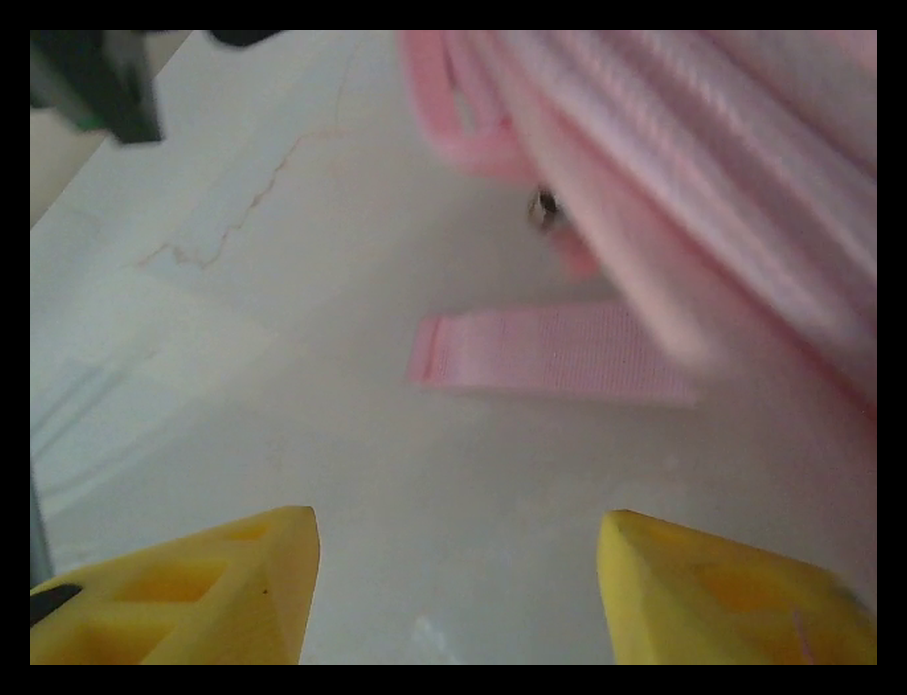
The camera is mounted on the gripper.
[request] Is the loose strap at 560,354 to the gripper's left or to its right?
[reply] right
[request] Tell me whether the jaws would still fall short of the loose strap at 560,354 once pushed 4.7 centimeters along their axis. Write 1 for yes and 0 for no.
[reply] 1
